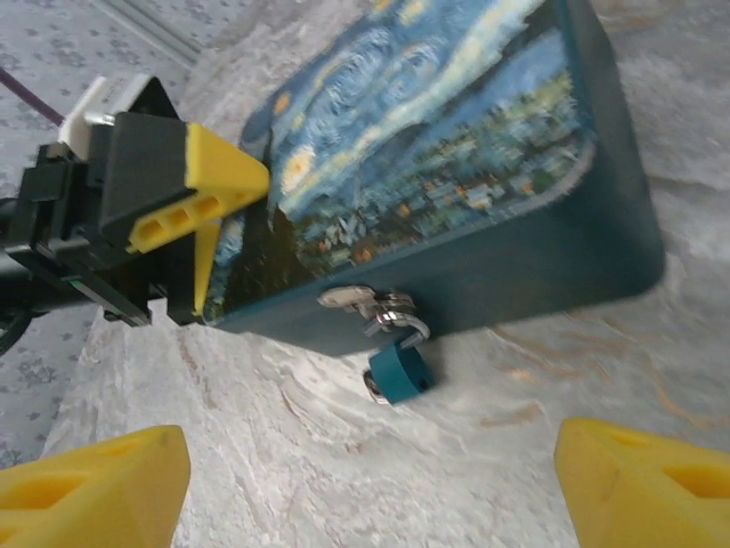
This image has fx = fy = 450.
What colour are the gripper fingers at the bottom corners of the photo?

They are yellow.

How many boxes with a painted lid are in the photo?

There is one box with a painted lid.

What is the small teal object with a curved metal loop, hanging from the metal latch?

It is a padlock.

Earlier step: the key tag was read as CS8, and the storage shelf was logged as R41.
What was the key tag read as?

The key tag was read as CS8.

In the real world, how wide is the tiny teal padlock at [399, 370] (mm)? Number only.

22

